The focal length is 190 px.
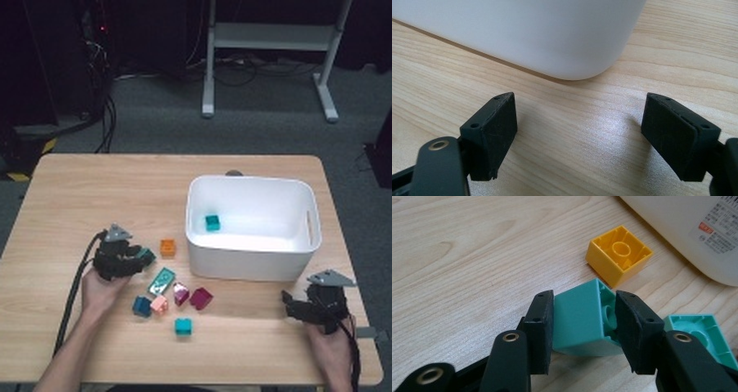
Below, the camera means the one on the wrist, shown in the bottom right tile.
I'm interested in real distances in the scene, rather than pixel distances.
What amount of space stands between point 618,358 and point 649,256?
0.068m

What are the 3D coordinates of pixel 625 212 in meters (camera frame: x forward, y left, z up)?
(0.183, -0.059, 0.079)

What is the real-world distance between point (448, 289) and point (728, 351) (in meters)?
0.171

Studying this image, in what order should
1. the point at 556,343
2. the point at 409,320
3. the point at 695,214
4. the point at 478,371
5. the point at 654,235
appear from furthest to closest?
the point at 654,235 > the point at 695,214 > the point at 409,320 > the point at 556,343 > the point at 478,371

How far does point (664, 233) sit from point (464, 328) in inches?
6.41

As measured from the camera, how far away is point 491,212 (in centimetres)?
15.9

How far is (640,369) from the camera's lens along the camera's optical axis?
0.072 meters

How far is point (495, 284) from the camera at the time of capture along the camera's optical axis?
125 mm

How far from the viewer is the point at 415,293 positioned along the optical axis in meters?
0.115

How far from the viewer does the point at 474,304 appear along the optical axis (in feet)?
0.384

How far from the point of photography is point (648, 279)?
14.5 cm

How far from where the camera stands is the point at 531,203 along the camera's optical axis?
0.172m

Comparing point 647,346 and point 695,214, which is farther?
point 695,214

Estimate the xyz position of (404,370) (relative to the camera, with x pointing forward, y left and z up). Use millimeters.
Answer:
(95, 81, -38)

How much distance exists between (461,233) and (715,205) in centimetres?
17.4

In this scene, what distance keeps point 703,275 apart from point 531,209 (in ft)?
0.509

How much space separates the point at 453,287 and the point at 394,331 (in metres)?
0.038

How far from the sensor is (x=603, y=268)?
12.9 cm

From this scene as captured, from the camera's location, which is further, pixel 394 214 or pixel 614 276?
pixel 394 214

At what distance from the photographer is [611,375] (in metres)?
0.106

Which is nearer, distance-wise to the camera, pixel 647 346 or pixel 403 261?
pixel 647 346

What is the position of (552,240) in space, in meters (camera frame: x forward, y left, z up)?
(0.152, 0.010, 0.043)

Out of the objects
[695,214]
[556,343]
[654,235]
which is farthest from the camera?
[654,235]
